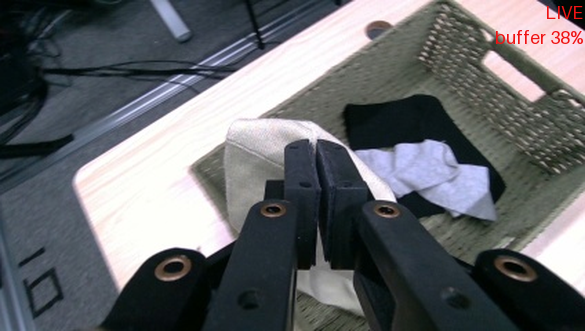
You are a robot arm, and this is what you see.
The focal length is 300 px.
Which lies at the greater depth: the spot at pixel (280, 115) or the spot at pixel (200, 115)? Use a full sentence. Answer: Of the spot at pixel (280, 115) and the spot at pixel (200, 115), the one sitting further away is the spot at pixel (200, 115).
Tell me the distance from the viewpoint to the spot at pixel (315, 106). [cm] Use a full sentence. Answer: From where the picture was taken, the spot at pixel (315, 106) is about 38 cm away.
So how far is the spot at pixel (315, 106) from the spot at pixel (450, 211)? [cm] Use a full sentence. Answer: Measured point to point, the spot at pixel (315, 106) and the spot at pixel (450, 211) are 22 cm apart.
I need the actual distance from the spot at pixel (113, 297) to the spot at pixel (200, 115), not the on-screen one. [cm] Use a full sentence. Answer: The Euclidean distance from the spot at pixel (113, 297) to the spot at pixel (200, 115) measures 85 cm.
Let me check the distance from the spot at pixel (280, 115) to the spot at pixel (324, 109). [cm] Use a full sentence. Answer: Going straight from the spot at pixel (280, 115) to the spot at pixel (324, 109) covers 8 cm.
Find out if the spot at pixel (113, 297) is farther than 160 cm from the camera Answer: no
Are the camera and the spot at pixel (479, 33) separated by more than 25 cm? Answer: yes
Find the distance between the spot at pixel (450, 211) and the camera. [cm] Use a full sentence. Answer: The distance from the camera to the spot at pixel (450, 211) is 38 cm.
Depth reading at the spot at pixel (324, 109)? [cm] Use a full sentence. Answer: From the lens, the spot at pixel (324, 109) is about 40 cm away.
